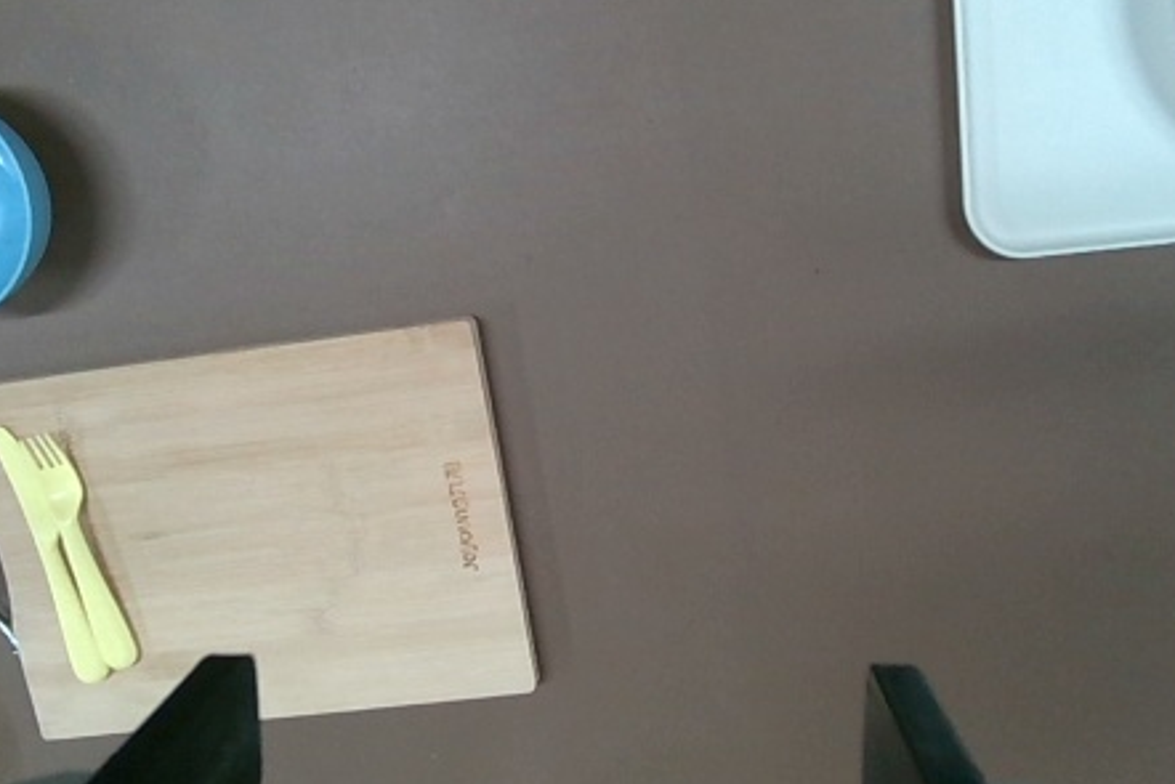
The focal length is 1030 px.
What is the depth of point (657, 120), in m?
0.587
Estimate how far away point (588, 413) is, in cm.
62.0
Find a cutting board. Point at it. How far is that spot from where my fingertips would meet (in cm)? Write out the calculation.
Where the fingertips would meet: at (563, 722), depth: about 16.4 cm
Cutting board: at (296, 508), depth: about 62.7 cm
Ahead = object depth - fingertip depth = 62.7 - 16.4 = 46.3 cm
Right of the fingertips: about -19.2 cm
Down from the fingertips: about 4.5 cm
Total distance = sqrt(ahead^2 + right^2 + down^2) = sqrt(46.3^2 + (-19.2)^2 + 4.5^2) = 50.3 cm
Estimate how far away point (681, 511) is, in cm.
62.9
